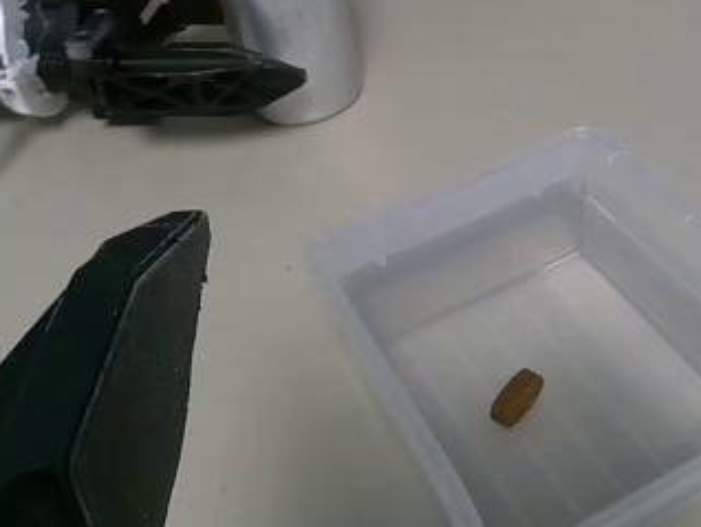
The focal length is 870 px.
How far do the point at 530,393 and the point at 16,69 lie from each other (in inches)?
10.64

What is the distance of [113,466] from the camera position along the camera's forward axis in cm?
9.2

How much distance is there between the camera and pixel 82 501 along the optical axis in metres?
0.085

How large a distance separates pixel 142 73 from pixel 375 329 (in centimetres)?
16.6

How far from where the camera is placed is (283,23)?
14.15 inches

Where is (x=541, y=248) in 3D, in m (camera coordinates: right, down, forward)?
(0.066, -0.006, 0.299)

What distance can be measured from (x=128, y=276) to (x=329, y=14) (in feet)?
0.941

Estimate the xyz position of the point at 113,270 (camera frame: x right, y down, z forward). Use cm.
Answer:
(-2.8, 0.1, 10.4)

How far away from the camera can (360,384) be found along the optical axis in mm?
286

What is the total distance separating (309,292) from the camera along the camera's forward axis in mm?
322

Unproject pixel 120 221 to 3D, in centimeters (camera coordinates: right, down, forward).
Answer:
(-9.9, -1.9, 37.7)

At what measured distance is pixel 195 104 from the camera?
0.380 meters

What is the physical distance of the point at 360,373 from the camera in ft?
0.949

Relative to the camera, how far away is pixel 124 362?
0.096 m

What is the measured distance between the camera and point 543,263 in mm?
302

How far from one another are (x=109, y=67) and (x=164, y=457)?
0.301 m
